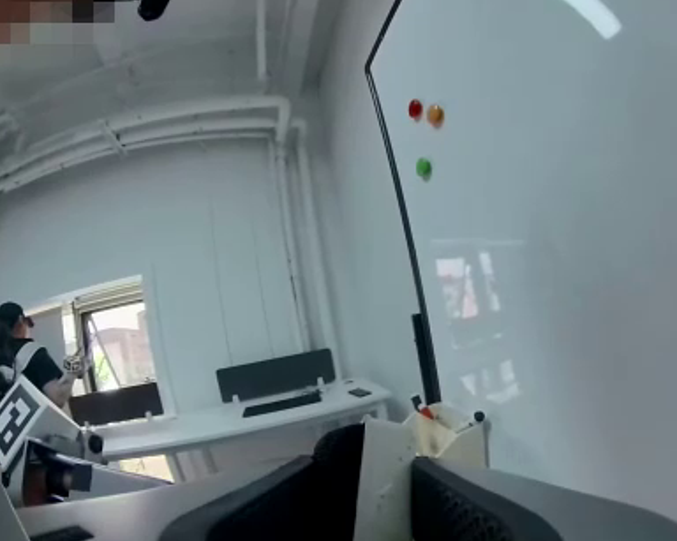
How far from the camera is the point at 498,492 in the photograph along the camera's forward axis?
5.3 centimetres

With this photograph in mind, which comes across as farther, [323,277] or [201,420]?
[323,277]

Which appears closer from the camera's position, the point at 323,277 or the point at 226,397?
the point at 226,397

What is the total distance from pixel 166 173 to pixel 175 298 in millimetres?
1050

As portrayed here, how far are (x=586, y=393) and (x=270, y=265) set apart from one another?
2.026 meters

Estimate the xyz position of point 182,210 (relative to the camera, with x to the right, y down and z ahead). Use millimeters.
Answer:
(-1219, -500, 2001)

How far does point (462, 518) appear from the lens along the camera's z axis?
0.052 metres

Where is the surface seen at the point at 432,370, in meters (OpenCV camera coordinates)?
(0.167, 0.176, 0.427)

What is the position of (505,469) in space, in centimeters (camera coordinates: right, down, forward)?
(22.5, 26.4, 25.3)

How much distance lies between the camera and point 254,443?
1642 millimetres

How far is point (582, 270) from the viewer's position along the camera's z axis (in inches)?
6.96

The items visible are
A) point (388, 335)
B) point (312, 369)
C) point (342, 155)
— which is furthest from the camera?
point (342, 155)

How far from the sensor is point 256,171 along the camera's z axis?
7.285 ft

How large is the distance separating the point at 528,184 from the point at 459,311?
0.636ft

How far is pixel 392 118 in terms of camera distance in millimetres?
491

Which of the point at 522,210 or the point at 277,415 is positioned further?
the point at 277,415

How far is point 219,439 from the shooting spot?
111.2cm

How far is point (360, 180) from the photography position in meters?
1.696

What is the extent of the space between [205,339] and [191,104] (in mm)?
1725

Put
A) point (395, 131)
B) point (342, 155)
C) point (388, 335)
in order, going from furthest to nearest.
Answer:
point (342, 155) > point (388, 335) > point (395, 131)

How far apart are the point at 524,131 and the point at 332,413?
4.384 feet

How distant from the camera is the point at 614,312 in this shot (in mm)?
146

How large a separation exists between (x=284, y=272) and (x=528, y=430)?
1940 mm
